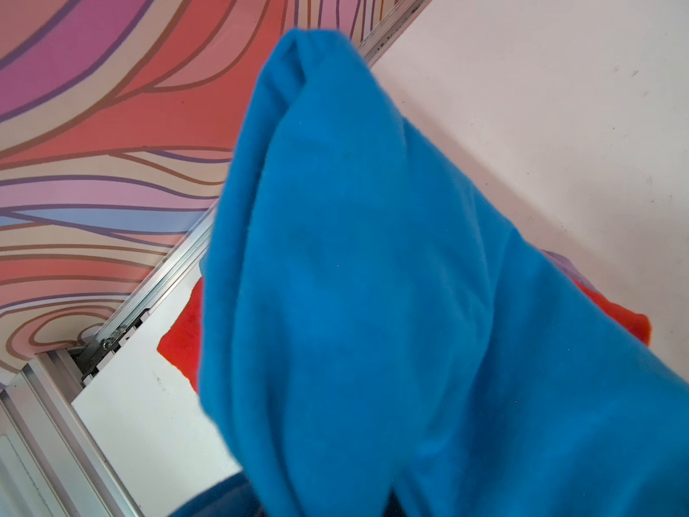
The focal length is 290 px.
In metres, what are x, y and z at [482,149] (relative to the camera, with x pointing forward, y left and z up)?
(0.250, -0.115, 0.086)

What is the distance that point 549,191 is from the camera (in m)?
0.242

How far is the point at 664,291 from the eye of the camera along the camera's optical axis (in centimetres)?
22.7

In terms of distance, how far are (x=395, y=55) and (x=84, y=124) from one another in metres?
0.248

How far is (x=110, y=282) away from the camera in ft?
0.854

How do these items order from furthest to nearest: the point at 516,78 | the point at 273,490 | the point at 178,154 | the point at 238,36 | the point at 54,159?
1. the point at 516,78
2. the point at 178,154
3. the point at 238,36
4. the point at 54,159
5. the point at 273,490

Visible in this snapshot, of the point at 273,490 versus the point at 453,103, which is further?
the point at 453,103

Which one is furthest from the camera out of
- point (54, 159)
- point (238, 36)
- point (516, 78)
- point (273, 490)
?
point (516, 78)

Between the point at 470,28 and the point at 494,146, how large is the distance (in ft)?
0.355

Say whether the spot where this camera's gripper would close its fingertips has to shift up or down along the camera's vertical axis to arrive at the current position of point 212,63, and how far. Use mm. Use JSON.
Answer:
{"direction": "up", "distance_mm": 183}

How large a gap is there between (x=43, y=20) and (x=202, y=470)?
28.3 cm

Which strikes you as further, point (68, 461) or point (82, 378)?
point (82, 378)

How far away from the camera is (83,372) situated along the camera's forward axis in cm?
28.6

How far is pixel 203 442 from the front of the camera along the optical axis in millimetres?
232

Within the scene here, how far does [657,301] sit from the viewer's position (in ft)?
0.742

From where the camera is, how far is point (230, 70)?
0.714 ft

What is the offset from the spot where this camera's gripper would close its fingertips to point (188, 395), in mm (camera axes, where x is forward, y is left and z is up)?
(142, 125, -58)

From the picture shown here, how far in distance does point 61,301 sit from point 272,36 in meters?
0.272

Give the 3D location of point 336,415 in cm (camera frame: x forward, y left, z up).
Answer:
(8.2, 0.3, -4.1)

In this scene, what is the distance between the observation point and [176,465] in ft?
0.756

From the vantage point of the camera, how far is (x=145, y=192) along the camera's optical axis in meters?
0.228

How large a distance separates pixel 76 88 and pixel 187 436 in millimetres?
241

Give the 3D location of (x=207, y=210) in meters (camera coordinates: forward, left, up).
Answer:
(0.300, 0.147, 0.048)

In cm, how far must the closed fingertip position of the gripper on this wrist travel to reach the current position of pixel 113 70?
20.8

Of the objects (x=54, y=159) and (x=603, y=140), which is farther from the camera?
(x=603, y=140)

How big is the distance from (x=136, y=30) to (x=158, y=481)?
0.989 ft

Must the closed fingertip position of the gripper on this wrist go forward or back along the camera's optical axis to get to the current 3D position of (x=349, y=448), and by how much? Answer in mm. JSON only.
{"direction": "back", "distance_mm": 18}
